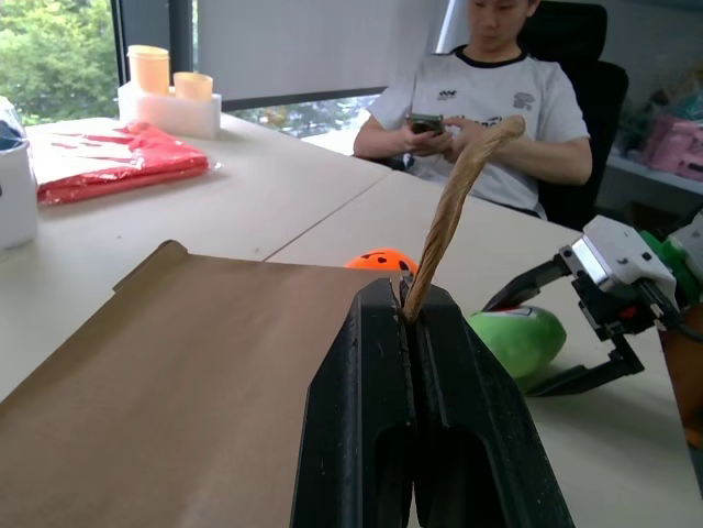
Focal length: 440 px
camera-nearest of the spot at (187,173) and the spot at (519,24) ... The spot at (187,173)
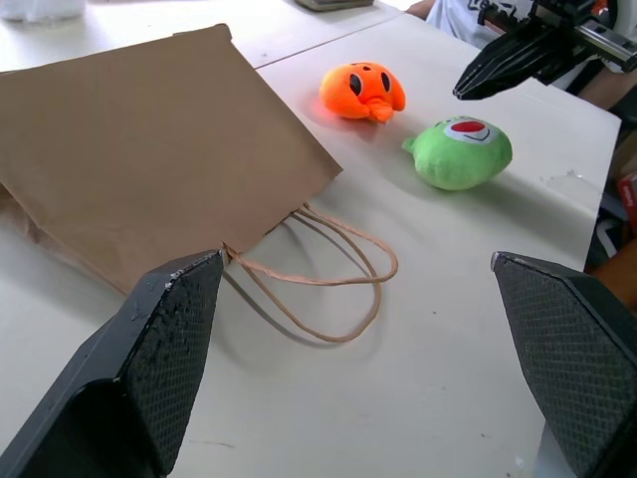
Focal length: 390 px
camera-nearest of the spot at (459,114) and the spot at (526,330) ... The spot at (526,330)
